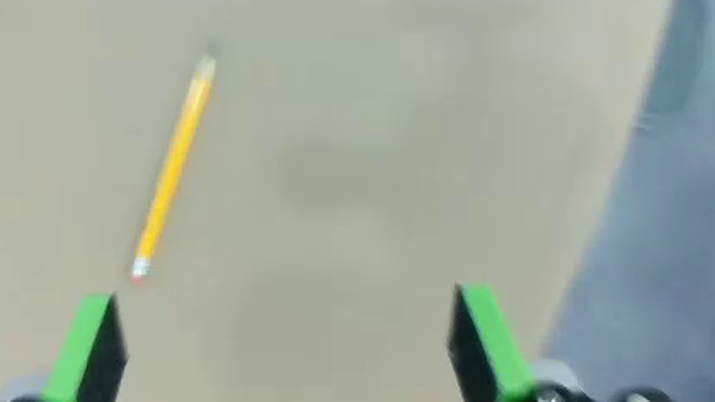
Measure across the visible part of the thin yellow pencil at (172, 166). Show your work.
Actual size ≈ 14.9 cm
Opposite edges: (135, 279), (211, 54)
Size in the image = sqrt((211 - 135)^2 + (279 - 54)^2) = 237 px
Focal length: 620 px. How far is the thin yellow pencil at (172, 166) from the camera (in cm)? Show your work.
Distance from the camera = focal length * actual size / size in the image = 620 * 14.9 / 237 = 39.0 cm
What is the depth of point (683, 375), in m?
1.33
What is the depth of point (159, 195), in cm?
37.0
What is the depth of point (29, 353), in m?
0.39
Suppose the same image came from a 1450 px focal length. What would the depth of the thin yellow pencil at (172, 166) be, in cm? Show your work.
Distance from the camera = focal length * actual size / size in the image = 1450 * 14.9 / 237 = 91.2 cm
